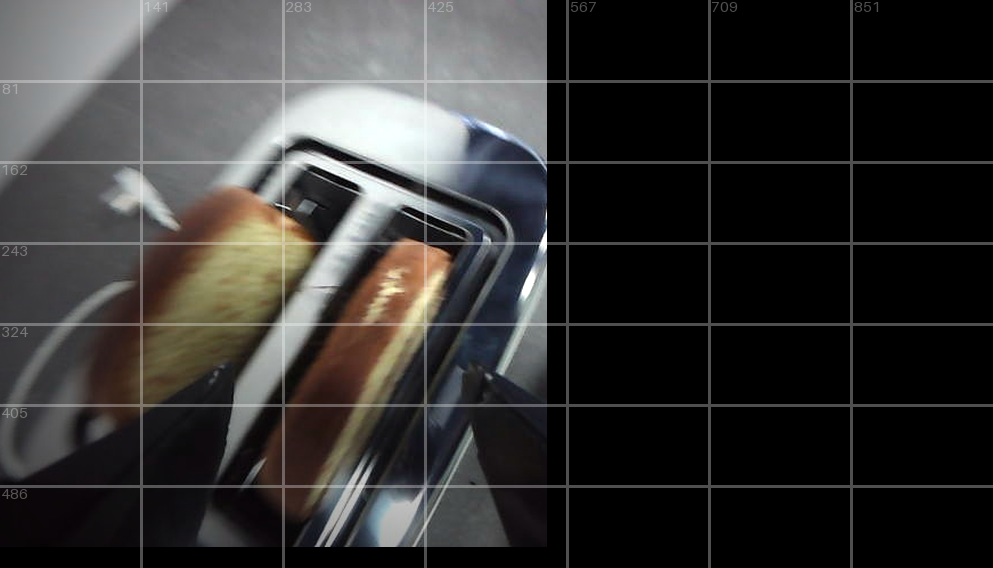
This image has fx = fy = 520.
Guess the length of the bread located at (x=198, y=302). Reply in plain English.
The span of the bread located at (x=198, y=302) along its longest direction is 4.1 inches.
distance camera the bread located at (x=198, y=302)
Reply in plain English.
The depth at the bread located at (x=198, y=302) is 8.1 inches.
